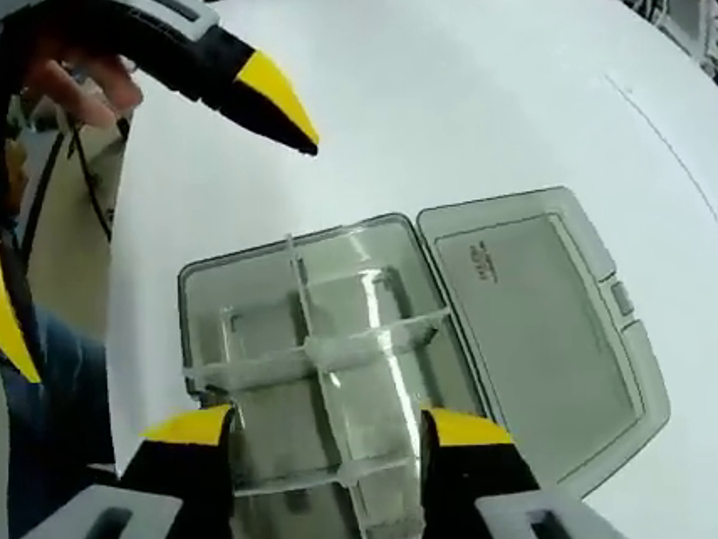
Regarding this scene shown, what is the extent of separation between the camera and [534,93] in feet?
0.988

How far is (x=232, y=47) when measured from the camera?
0.114m

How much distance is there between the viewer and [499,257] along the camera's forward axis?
0.628ft

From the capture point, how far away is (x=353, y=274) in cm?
20.7

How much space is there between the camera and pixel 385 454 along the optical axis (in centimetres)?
16.2

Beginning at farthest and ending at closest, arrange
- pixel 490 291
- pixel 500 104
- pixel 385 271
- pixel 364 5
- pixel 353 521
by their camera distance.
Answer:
pixel 364 5, pixel 500 104, pixel 385 271, pixel 490 291, pixel 353 521

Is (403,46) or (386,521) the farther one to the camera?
(403,46)

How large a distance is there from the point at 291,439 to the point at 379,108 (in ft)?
0.847

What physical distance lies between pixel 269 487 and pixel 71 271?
1.396m

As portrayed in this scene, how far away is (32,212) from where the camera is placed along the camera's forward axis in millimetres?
1103

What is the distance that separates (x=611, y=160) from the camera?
0.261m

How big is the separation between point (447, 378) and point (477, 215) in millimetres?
90

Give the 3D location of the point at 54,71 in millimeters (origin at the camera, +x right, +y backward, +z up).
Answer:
(-154, -109, 103)

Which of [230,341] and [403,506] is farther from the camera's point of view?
[230,341]

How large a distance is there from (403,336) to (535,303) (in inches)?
3.47

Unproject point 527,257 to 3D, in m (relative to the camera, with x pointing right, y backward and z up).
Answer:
(0.102, -0.195, 0.006)

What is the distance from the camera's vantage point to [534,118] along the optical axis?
0.280 metres

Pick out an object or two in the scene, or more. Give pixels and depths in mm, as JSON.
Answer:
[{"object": "white table", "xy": [457, 81], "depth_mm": 303}]
